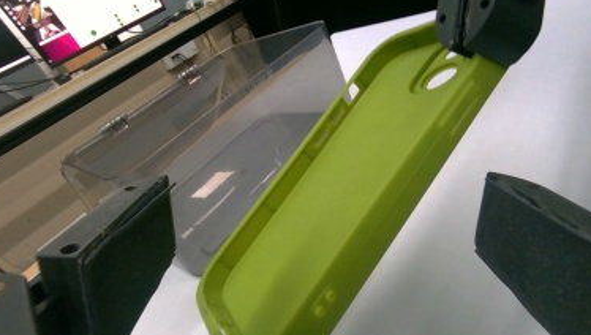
Input: Given 75 millimeters, is the point at <463, 60> nearer the camera than that?
Output: No
Input: Given 100 millimeters, is the point at <195, 157> nearer the camera than that?
Output: No
Input: Given 62 millimeters, is the point at <520, 331> nearer the camera than that?
Output: No
Input: Given 900 millimeters, is the point at <146, 40> nearer the camera than that?
Output: No
Input: Given 900 millimeters, is the point at <161, 67> nearer the camera than that?
Output: No
Input: Given 60 millimeters, is the point at <367, 180> nearer the camera than that?
Output: No
Input: How far does the point at <536, 150> lie from the point of view of this shot in millimeters? Answer in a sentence.
Output: The z-distance from the camera to the point at <536, 150> is 218 millimeters.
